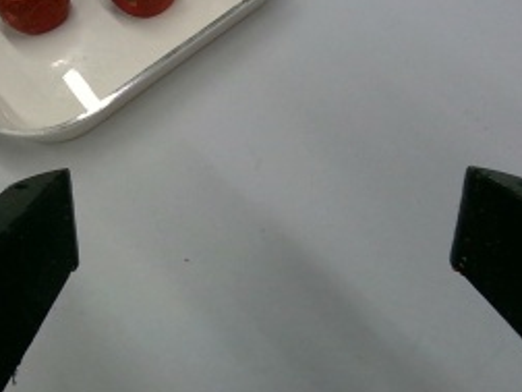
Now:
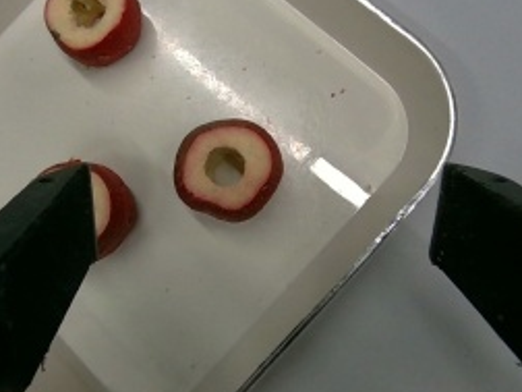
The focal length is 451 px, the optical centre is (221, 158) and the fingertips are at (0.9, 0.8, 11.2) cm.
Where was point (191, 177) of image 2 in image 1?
out of view
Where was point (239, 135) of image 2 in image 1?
out of view
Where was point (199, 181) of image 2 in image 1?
out of view
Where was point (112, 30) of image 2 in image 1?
out of view
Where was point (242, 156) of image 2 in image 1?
out of view
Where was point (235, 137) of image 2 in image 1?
out of view
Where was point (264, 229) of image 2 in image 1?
[162, 25]
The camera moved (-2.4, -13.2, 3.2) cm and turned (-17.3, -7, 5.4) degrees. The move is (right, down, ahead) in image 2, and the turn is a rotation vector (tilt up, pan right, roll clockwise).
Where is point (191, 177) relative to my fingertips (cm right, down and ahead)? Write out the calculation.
In image 1: out of view, so can't triangulate
Depth by eye ≈ 12.3 cm
Right of the camera = (x - centre x) · depth / focal length = (191 - 221) · 12.3 / 451 = -0.8 cm
Down from the camera = (y - centre y) · depth / focal length = (177 - 158) · 12.3 / 451 = 0.5 cm
Offset = (right, down, depth) - fingertips = (-0.8, 0.5, 12.3) - (0.9, 0.8, 11.2) = (-1.7, -0.3, 1.1) cm
Is that point where the fingertips would close? maybe
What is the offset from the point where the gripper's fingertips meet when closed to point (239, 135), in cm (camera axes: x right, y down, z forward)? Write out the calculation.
In image 1: out of view, so can't triangulate
Depth by eye ≈ 12.4 cm
Right of the camera = (x - centre x) · depth / focal length = (239 - 221) · 12.4 / 451 = 0.5 cm
Down from the camera = (y - centre y) · depth / focal length = (135 - 158) · 12.4 / 451 = -0.6 cm
Offset = (right, down, depth) - fingertips = (0.5, -0.6, 12.4) - (0.9, 0.8, 11.2) = (-0.4, -1.4, 1.2) cm
Is that point where the fingertips would close? no
